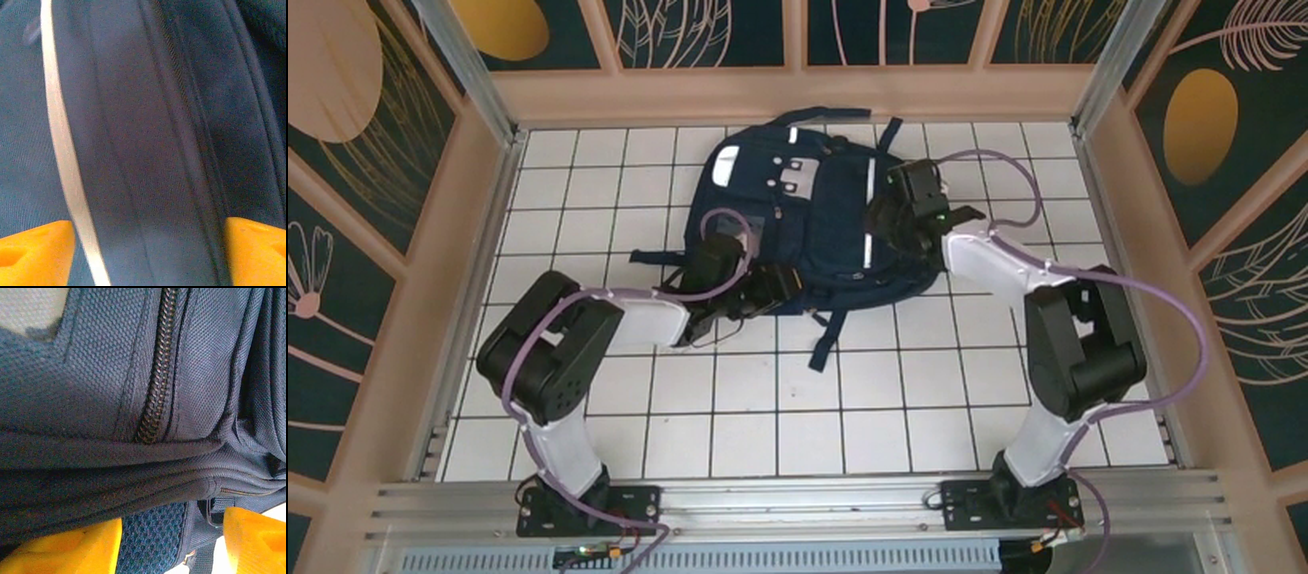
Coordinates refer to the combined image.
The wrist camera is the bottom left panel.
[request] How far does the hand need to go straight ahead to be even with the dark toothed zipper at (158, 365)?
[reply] approx. 1.2 centimetres
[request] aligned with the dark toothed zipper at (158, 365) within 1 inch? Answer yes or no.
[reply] no
